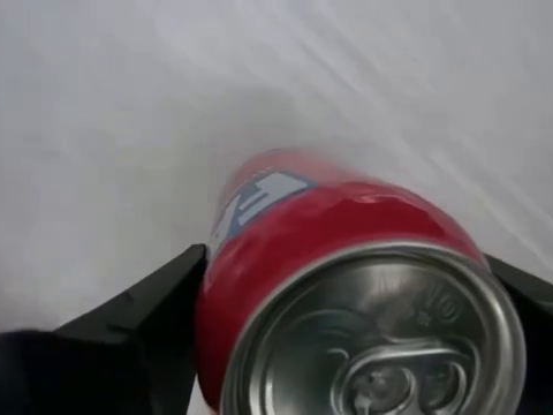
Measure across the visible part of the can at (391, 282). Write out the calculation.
True size ~ 5.8 cm
Opposite edges: (203, 282), (497, 282)
Size in pixels = 497 - 203 = 294 px
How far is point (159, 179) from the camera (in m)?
0.188
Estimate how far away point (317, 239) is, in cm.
6.6
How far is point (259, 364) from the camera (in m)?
0.066
